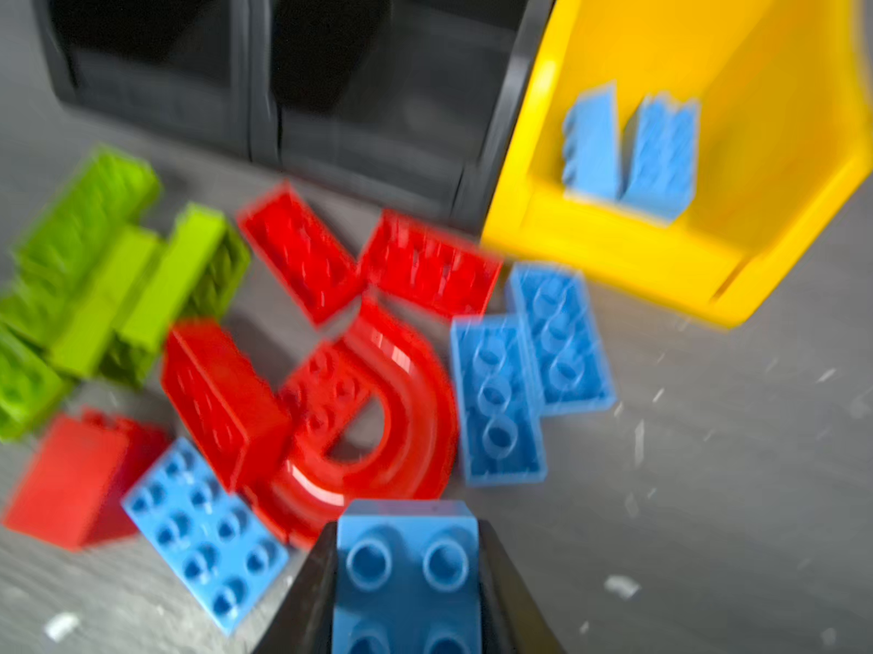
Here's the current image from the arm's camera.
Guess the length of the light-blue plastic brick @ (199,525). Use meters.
0.065 m
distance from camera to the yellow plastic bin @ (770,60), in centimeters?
18.2 cm
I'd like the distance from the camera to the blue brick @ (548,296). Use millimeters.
175 mm
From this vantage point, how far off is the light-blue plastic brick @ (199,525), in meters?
0.142 m
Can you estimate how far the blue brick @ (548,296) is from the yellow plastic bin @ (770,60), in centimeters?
15.8 cm
